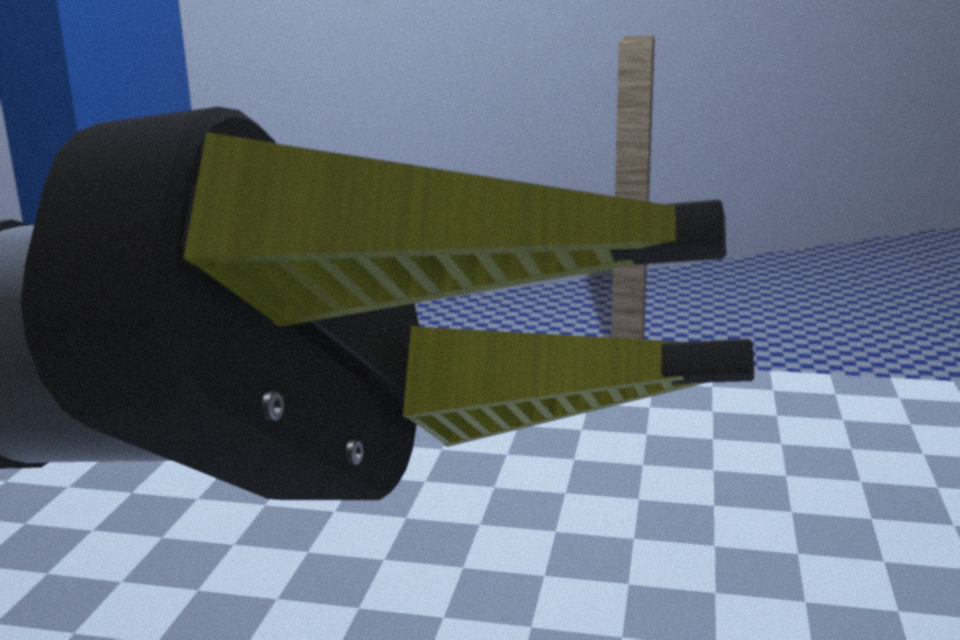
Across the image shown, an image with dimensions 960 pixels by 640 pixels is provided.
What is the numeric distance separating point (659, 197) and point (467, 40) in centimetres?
84.2

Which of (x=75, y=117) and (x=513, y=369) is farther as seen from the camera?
(x=75, y=117)

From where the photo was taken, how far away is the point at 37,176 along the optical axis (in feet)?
5.16

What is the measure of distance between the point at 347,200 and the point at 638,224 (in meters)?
0.04

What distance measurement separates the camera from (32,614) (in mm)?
363

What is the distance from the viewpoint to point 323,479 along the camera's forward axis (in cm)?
20.0

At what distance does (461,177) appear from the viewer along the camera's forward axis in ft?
0.49

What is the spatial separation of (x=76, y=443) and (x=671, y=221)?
0.408 feet

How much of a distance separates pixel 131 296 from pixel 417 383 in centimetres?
8.0

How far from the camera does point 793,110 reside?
3.41 metres

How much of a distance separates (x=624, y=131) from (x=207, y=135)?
7.669 feet

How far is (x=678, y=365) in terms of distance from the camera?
202 mm

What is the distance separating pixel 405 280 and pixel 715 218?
4.8 cm

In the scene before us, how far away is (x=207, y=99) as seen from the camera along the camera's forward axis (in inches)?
107.50

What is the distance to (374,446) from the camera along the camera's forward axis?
0.714 ft

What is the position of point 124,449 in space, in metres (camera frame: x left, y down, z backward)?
(0.069, 0.025, -0.198)

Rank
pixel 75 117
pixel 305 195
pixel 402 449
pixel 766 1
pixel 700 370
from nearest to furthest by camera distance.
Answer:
pixel 305 195
pixel 700 370
pixel 402 449
pixel 75 117
pixel 766 1

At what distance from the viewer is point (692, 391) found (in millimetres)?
532

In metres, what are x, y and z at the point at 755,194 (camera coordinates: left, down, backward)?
(-0.938, -0.427, -3.457)

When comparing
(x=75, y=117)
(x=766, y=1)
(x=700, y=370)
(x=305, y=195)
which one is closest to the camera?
(x=305, y=195)

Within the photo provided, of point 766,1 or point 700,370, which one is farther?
point 766,1

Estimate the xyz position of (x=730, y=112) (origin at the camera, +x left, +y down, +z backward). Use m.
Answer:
(-0.819, -0.678, -3.321)
